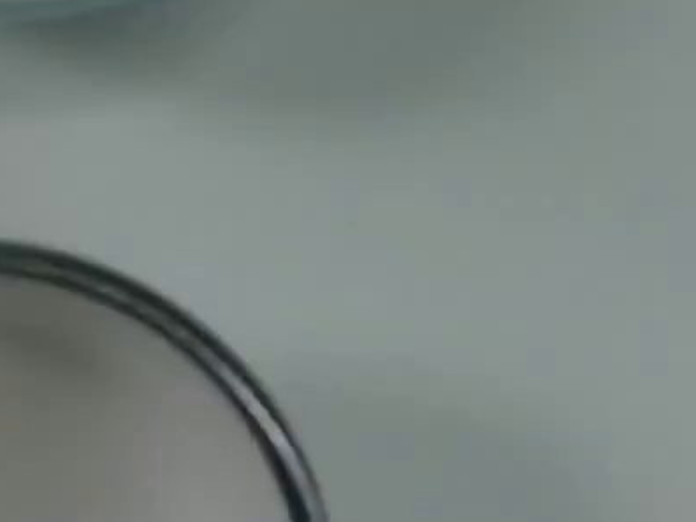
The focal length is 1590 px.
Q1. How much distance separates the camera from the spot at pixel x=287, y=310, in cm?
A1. 31.8 cm

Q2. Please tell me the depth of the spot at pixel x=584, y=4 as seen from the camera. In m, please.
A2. 0.350 m

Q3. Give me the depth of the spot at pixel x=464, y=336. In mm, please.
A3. 323 mm

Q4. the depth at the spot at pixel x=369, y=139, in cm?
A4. 33.2 cm

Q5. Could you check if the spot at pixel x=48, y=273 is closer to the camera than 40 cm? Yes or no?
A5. Yes

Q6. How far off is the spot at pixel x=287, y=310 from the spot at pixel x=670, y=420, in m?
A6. 0.082 m

